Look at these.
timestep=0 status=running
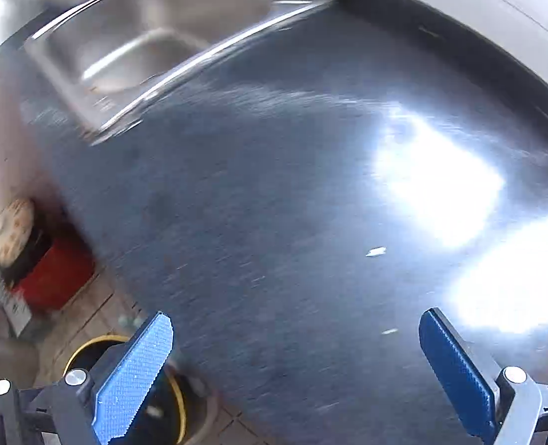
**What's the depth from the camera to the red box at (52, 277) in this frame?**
79.9 cm

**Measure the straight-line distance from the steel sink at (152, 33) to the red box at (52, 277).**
79.1 cm

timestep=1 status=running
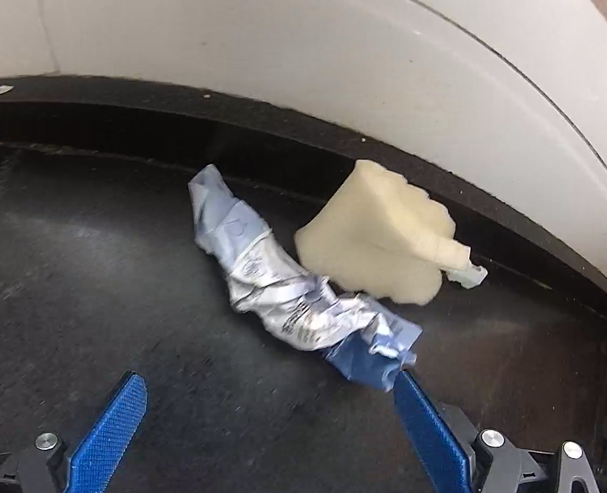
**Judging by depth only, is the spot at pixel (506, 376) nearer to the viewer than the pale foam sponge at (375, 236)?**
no

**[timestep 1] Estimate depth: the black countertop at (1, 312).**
10.0 cm

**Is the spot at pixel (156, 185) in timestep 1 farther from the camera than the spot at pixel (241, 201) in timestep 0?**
no

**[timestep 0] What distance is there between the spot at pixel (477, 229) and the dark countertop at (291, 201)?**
16.2 cm

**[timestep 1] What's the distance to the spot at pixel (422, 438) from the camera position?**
8.3 cm

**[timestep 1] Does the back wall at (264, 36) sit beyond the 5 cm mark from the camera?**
yes

